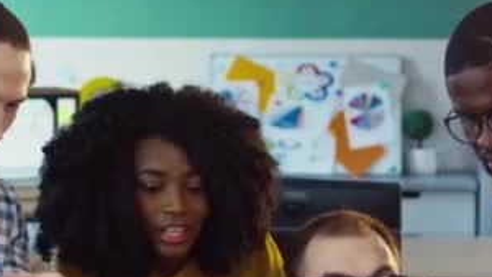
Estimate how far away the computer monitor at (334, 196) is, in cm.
418.8
